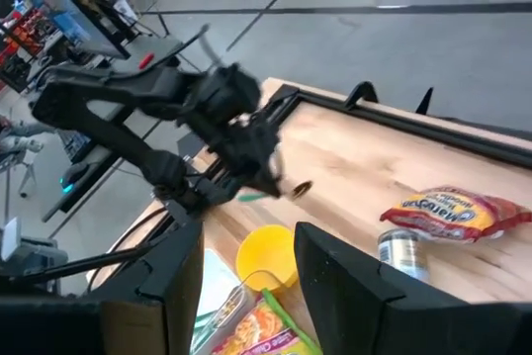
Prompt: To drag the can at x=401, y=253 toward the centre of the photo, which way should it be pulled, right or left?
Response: left

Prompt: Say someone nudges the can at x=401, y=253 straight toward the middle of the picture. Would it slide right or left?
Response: left

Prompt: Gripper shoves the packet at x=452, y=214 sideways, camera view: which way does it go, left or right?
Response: right

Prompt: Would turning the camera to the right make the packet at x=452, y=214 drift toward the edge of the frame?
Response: no

